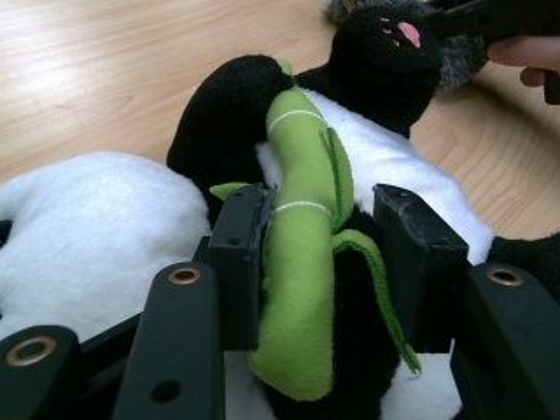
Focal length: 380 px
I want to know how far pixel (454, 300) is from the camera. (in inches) 3.0 in
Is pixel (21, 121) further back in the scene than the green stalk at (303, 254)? yes
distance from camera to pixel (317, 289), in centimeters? 9.9 cm
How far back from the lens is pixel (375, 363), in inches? 4.6 in
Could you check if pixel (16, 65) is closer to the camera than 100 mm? no
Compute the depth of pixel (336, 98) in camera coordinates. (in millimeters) 165 mm
